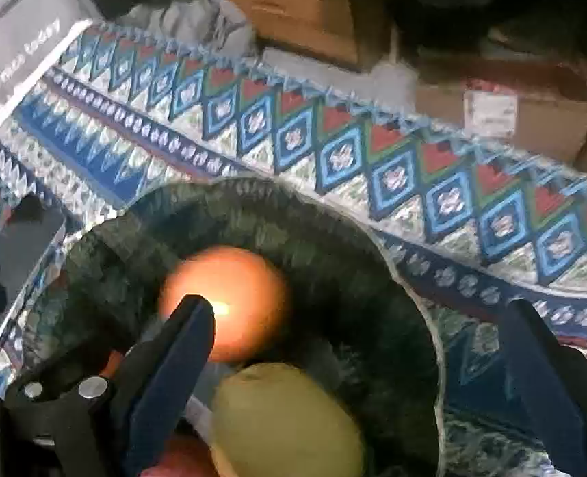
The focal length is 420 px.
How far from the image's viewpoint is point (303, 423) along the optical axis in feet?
0.511

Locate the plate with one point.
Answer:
(304, 230)

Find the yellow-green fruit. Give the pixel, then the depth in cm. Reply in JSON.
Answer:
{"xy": [291, 442], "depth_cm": 15.2}

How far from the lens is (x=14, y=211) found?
1.081 ft

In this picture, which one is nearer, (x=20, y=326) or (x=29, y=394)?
(x=29, y=394)

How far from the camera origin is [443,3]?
375mm

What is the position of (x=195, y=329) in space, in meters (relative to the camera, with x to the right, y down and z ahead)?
(-0.025, 0.023, 0.104)

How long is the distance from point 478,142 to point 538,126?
14.50 inches

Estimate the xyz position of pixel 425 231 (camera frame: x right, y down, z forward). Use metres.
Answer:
(0.075, -0.003, 0.233)

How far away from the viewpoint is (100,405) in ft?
0.242

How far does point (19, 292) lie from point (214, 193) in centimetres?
18.8

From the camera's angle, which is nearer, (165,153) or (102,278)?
(102,278)

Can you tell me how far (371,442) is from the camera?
194mm

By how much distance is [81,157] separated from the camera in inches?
13.46

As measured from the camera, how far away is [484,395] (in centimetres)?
18.4

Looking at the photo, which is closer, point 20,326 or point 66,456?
point 66,456

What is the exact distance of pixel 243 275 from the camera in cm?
18.9

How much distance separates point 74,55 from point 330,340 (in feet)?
1.333

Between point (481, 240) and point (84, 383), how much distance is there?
20.8 centimetres
